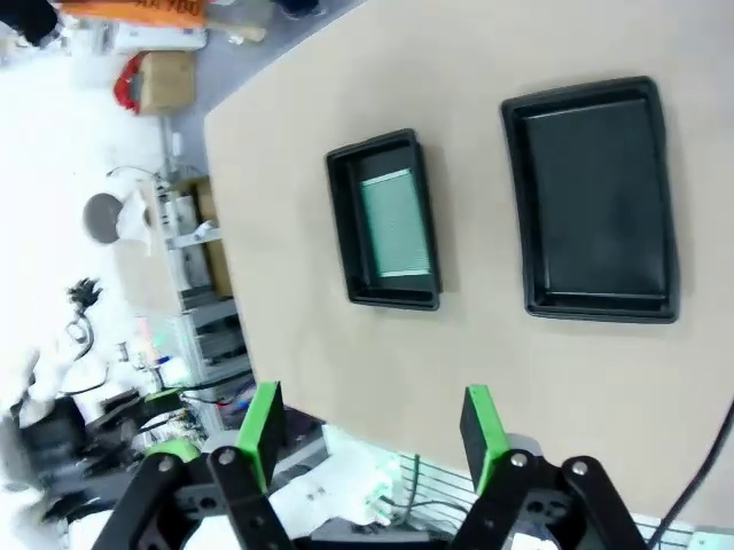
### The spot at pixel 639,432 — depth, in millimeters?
317 mm

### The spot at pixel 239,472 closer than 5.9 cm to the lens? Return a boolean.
False

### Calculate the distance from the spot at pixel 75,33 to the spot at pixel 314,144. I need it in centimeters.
314.6 cm

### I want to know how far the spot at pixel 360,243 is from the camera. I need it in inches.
20.2 in

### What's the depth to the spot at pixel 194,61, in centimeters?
249.4 cm

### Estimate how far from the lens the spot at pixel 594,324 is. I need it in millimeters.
336 mm

